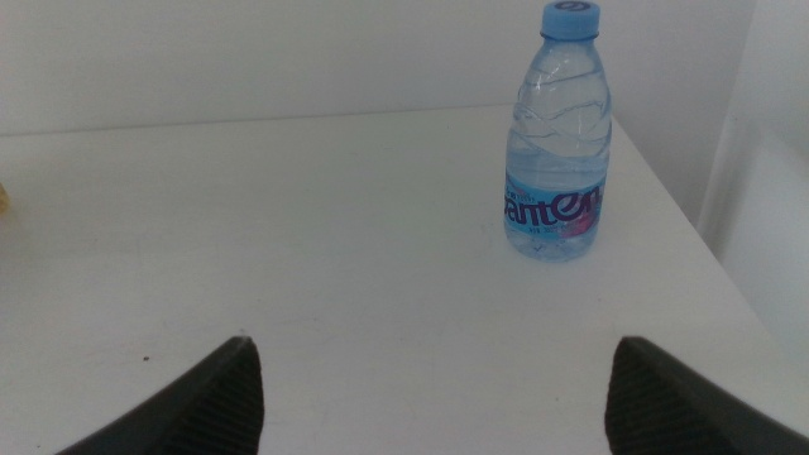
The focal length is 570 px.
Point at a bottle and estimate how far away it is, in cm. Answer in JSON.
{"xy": [558, 156], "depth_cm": 36.3}
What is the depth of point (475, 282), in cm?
39.2
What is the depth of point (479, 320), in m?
0.361
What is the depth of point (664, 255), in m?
0.405
